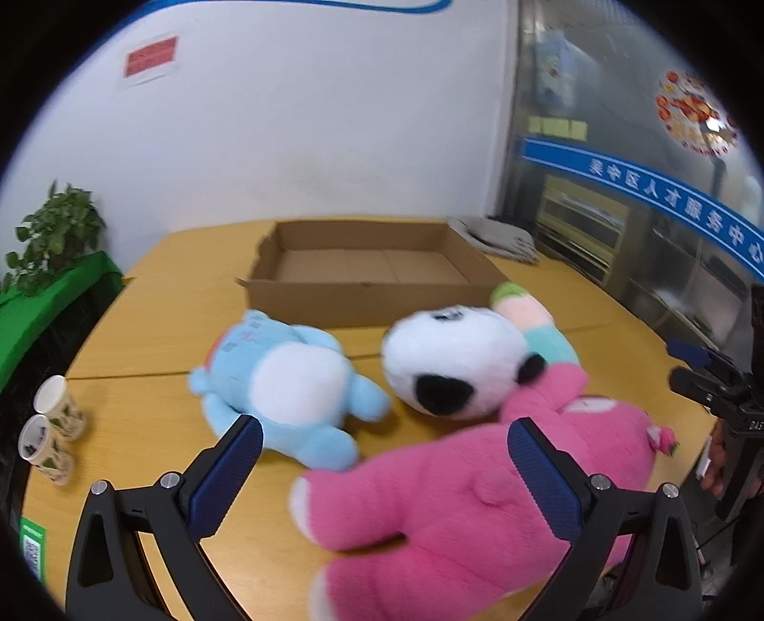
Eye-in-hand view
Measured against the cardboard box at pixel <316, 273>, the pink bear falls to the right in the image.
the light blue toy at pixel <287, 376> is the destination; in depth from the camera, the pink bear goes farther
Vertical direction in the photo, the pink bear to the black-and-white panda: up.
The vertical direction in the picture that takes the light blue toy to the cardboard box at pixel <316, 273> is up.
